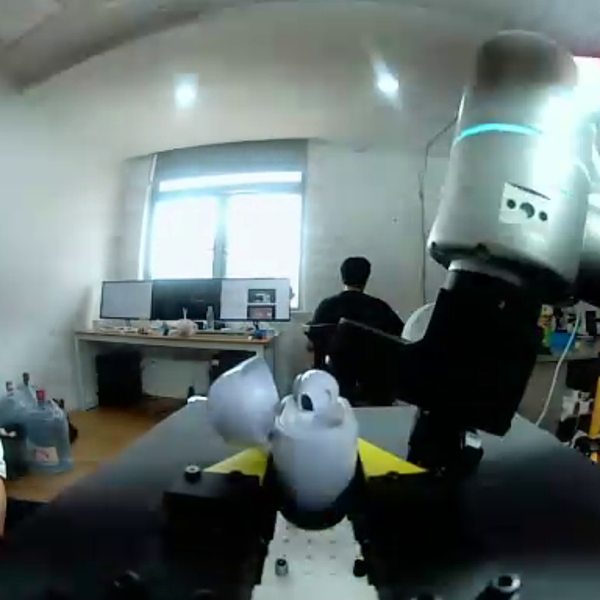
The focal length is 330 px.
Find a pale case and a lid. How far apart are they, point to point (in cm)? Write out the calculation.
Pale case: at (303, 424), depth ≈ 9.4 cm
Lid: at (244, 400), depth ≈ 9.9 cm
Gap in the image plane ≈ 2.0 cm
Depth gap = 9.9 − 9.4 = 0.5 cm
Distance = √(gap in the image plane² + depth gap²) = √(2.0² + 0.5²) = 2.1 cm
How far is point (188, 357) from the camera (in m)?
2.819
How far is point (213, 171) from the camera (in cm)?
289.6
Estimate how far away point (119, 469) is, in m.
0.336
